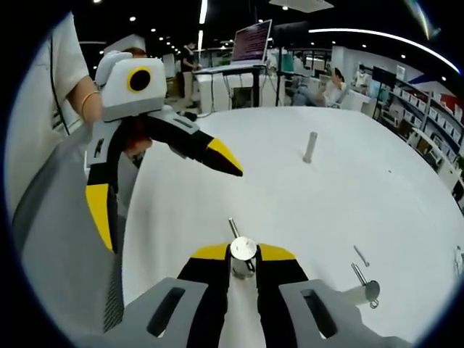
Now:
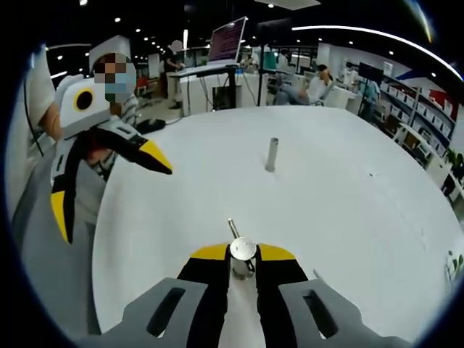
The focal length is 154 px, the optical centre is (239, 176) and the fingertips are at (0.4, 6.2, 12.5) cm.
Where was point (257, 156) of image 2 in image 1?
[291, 151]
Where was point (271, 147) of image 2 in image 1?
[310, 140]
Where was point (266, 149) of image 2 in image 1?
[304, 143]
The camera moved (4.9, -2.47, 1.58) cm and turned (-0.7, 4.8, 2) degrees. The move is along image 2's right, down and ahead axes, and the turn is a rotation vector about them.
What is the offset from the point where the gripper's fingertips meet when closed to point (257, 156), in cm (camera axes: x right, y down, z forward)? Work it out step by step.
Same point in image 1: (291, 151)
Lens distortion: too large to triangulate
Depth by eye ≈ 31.0 cm
Right of the camera = (x - centre x) * depth / focal length = (257 - 239) * 31.0 / 154 = 3.6 cm
Down from the camera = (y - centre y) * depth / focal length = (156 - 176) * 31.0 / 154 = -4.0 cm
Offset = (right, down, depth) - fingertips = (3.6, -4.0, 31.0) - (0.4, 6.2, 12.5) = (3.2, -10.2, 18.5) cm
Between the fingers? no
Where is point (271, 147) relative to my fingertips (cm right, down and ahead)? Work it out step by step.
Same point in image 1: (310, 140)
Lens distortion: too large to triangulate
Depth by eye ≈ 24.7 cm
Right of the camera ≈ 5.3 cm
Down from the camera ≈ -4.9 cm
Offset = (right, down, depth) - fingertips = (5.3, -4.9, 24.7) - (0.4, 6.2, 12.5) = (4.9, -11.1, 12.2) cm
Between the fingers? no
